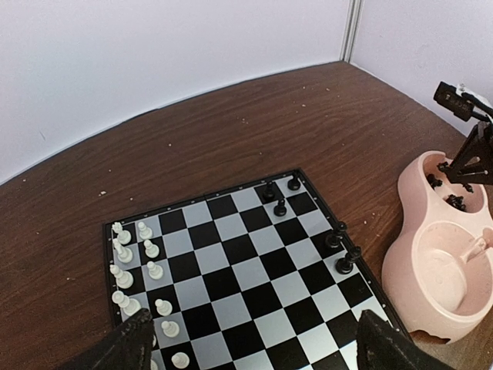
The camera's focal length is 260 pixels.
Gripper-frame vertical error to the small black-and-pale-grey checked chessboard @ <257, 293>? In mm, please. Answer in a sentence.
The up/down offset of the small black-and-pale-grey checked chessboard @ <257, 293> from the tool axis, in the end effector's frame, is 108 mm down.

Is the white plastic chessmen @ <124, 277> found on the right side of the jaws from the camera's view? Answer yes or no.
no

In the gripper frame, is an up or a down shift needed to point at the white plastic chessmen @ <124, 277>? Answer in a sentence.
To aim directly at the white plastic chessmen @ <124, 277>, the end effector must shift, in its own frame, down.

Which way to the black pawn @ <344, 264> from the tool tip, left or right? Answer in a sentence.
I'm going with right.

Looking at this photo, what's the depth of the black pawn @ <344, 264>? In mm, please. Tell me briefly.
258 mm from the camera.

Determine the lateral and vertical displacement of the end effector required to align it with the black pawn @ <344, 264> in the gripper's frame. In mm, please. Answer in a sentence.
Aligning the claw with the black pawn @ <344, 264> in the gripper frame takes 94 mm right and 89 mm down.

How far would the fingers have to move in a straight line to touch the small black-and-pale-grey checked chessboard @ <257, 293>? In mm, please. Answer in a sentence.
The fingertips are 163 mm from the small black-and-pale-grey checked chessboard.

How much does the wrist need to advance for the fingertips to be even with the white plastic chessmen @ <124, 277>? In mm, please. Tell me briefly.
Looks like 118 mm.

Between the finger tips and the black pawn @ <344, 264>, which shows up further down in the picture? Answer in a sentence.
The finger tips are further down in the picture.

